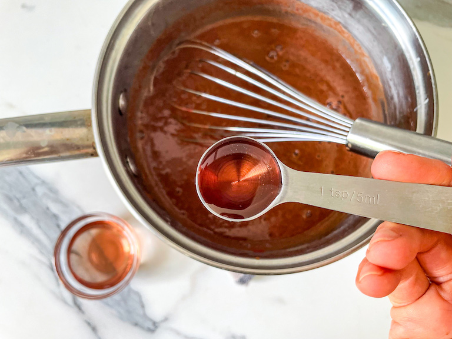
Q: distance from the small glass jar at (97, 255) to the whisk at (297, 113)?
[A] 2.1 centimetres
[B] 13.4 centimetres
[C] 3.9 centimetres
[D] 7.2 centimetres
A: B
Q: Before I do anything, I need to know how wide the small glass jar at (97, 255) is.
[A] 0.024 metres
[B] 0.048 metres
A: B
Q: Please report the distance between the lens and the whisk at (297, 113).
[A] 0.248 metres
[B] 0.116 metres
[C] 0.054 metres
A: A
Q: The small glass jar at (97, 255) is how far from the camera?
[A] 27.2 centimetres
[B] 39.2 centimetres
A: A
